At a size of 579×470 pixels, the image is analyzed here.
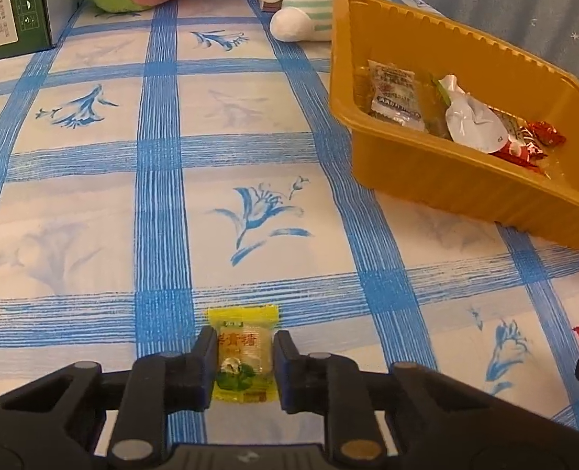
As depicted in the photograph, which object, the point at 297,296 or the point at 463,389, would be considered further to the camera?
the point at 297,296

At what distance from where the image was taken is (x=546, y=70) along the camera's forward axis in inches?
11.91

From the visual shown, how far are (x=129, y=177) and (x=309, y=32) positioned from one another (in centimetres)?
22.7

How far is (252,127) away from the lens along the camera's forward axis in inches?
10.25

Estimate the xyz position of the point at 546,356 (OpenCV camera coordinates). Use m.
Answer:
(0.158, 0.071, 0.190)

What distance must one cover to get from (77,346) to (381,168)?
0.599 feet

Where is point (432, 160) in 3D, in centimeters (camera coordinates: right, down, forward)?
(7.6, -3.9, 19.5)

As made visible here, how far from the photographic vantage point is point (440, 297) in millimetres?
204

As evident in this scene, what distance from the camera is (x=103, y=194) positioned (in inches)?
8.16

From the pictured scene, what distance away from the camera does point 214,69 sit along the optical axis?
11.88 inches

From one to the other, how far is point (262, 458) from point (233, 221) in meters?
0.162

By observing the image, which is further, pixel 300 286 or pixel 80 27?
pixel 80 27

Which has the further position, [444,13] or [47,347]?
[444,13]

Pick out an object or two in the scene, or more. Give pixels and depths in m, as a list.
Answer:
- small yellow candy (242, 363): 0.138 m
- blue-checked tablecloth (48, 237): 0.184 m

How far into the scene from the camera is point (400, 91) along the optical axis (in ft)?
0.907

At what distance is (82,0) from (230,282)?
0.446 metres

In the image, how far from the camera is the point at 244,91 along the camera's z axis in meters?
0.286

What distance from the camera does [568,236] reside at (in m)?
0.235
